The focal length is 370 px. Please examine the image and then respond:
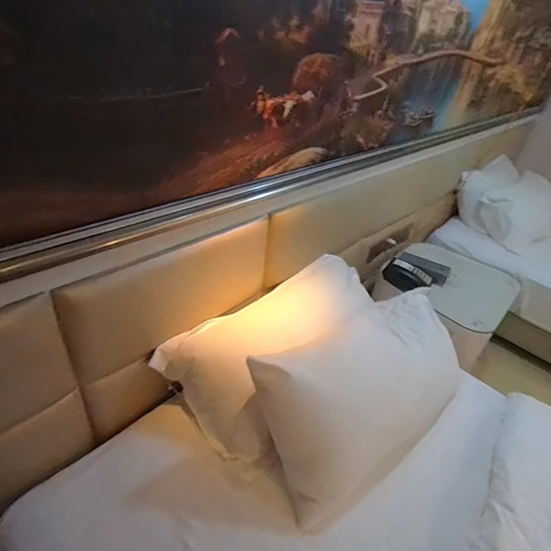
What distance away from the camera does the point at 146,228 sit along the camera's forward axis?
0.834 m

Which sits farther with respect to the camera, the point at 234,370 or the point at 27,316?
the point at 234,370

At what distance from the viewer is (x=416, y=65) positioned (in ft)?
4.482

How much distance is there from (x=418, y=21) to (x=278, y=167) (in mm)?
715

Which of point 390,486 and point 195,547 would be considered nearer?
point 195,547

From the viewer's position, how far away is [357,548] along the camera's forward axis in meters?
0.857

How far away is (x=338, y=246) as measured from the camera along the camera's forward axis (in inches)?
61.00

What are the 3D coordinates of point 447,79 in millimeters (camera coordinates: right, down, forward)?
(739, -843, 1591)

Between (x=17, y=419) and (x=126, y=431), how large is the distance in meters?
0.288

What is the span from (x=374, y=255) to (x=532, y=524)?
1.214m

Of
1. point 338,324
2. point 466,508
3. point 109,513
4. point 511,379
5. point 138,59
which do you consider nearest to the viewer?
point 138,59

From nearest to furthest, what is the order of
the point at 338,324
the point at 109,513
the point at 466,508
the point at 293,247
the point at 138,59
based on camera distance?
1. the point at 138,59
2. the point at 109,513
3. the point at 466,508
4. the point at 338,324
5. the point at 293,247

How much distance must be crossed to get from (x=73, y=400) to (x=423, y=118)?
5.431 feet

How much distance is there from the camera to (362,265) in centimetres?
176.7

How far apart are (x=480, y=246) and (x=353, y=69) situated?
5.053ft

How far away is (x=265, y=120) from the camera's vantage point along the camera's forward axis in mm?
968

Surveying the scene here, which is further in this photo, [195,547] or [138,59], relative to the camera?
[195,547]

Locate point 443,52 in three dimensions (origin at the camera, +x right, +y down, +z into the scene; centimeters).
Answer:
(65.7, -87.6, 145.2)

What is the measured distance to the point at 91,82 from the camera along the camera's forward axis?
2.048 feet

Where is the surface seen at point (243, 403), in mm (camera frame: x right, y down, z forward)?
(-84, 339, 978)

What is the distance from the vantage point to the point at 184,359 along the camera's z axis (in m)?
1.027

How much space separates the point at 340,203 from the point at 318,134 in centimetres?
36.5

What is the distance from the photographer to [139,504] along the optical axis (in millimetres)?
858
